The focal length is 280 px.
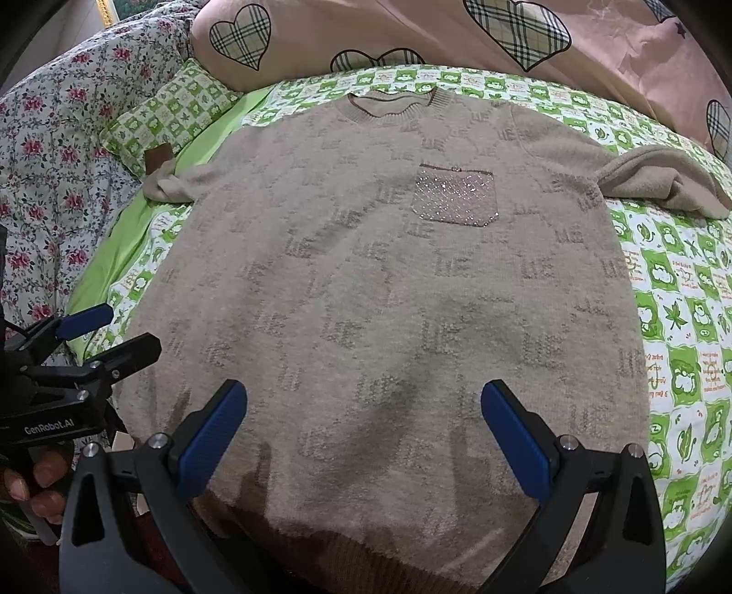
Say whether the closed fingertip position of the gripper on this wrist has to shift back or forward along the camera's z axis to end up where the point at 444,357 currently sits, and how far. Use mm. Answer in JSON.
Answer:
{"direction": "forward", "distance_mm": 26}

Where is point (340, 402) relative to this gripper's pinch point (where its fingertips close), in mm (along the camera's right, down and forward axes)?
(-14, 21, 24)

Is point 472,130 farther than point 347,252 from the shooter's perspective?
Yes

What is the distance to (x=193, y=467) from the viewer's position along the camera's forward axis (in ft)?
0.20

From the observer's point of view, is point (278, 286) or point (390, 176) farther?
point (390, 176)

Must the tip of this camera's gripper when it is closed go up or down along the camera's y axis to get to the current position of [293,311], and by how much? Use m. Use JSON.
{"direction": "up", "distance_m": 0.029}

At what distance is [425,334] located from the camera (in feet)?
0.54

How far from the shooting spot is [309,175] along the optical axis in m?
0.29

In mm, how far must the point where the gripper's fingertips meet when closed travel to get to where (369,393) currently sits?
28

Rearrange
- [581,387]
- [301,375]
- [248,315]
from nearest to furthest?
[581,387] < [301,375] < [248,315]

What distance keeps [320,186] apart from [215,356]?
0.640ft

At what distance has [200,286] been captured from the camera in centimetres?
23.1

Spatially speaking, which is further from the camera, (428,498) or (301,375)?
(301,375)

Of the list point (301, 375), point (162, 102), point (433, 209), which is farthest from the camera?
point (162, 102)

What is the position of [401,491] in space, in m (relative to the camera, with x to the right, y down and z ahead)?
(0.021, 0.106, 0.130)

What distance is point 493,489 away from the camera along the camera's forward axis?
0.366 feet

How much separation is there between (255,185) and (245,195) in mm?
19

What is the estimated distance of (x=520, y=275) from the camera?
171 mm

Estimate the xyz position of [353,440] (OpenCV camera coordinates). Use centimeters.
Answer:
(-0.5, 7.7, 14.3)

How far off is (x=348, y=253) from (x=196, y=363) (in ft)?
0.48

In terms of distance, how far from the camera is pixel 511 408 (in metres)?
0.08

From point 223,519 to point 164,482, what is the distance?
131mm

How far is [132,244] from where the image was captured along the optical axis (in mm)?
335

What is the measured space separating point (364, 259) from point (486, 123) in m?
0.26

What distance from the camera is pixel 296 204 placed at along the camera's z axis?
10.50 inches

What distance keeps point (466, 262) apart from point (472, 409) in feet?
0.36

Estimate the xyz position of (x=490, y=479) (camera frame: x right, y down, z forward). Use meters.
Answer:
(0.067, 0.094, 0.115)
